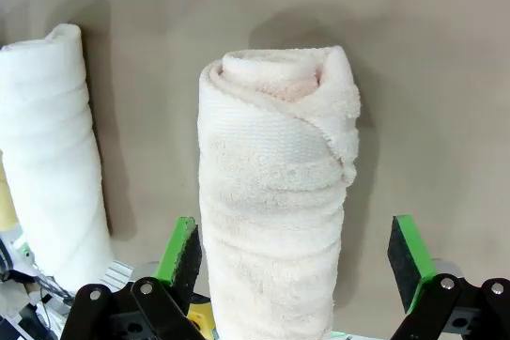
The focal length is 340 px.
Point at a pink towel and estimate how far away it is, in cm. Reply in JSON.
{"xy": [277, 208], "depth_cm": 14.4}
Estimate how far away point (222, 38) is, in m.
0.193
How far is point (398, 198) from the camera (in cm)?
20.4
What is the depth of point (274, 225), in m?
0.147
